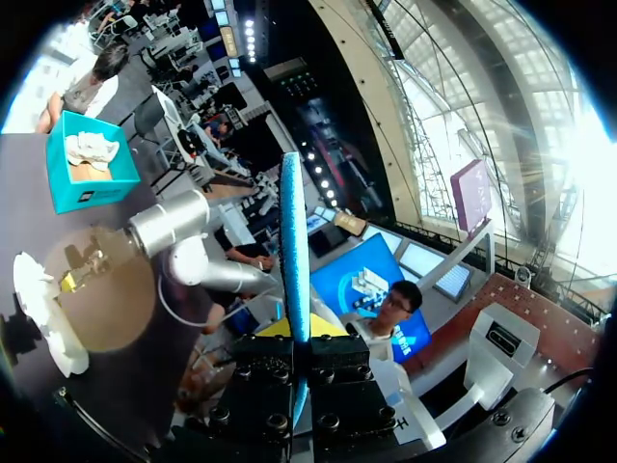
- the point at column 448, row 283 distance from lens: 226 centimeters
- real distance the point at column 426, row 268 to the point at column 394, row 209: 363 centimeters
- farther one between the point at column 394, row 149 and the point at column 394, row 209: The point at column 394, row 209
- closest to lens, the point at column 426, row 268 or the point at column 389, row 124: The point at column 426, row 268
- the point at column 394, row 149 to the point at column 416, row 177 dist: 116 centimeters
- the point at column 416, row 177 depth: 560 centimeters
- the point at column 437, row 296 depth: 226 centimeters
